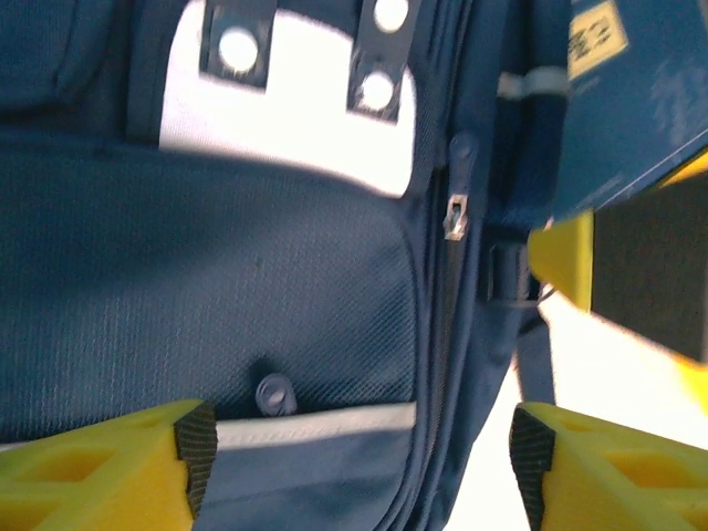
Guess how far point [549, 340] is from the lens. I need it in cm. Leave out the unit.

24.4

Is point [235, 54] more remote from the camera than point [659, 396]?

no

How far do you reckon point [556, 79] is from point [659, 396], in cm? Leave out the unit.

23.3

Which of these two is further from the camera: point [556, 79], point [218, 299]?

point [556, 79]

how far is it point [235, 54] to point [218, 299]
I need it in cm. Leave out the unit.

9.1

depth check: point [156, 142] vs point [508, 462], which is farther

point [508, 462]

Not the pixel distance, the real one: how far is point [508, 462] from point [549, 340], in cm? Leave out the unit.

7.9

